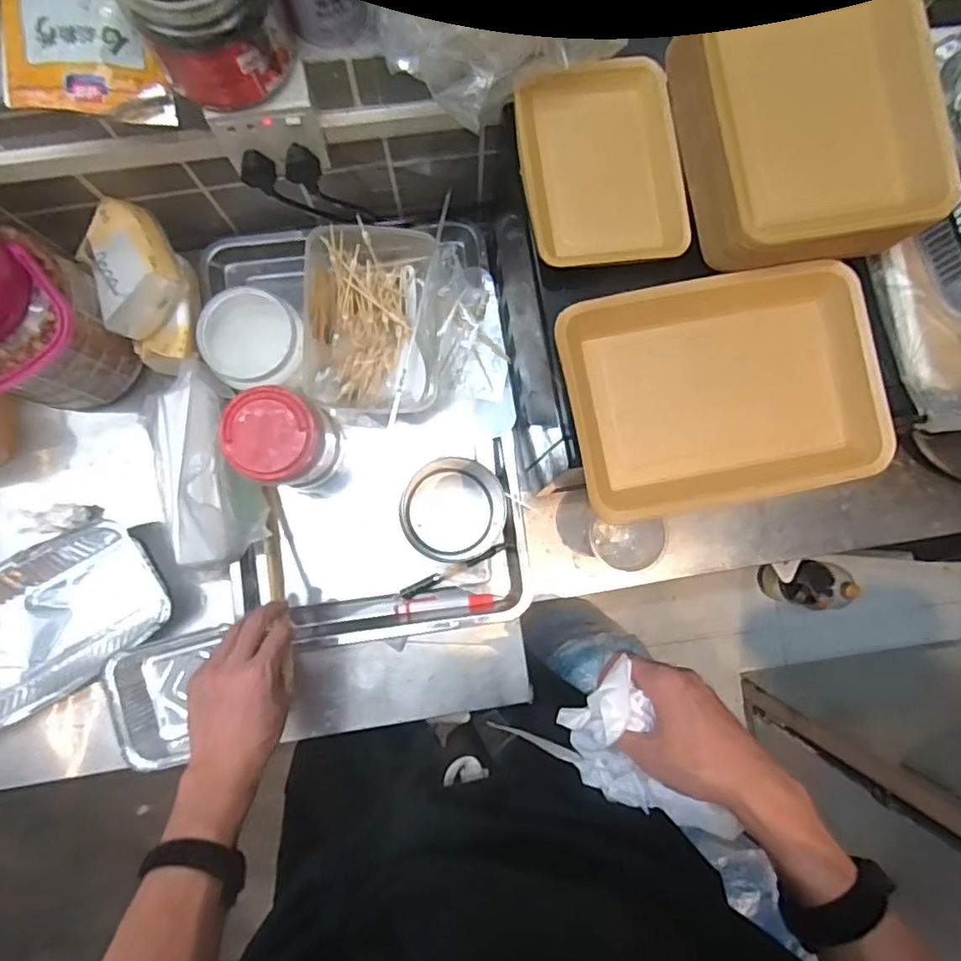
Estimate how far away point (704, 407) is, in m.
0.475
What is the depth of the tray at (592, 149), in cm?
49.6
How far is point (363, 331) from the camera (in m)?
0.659
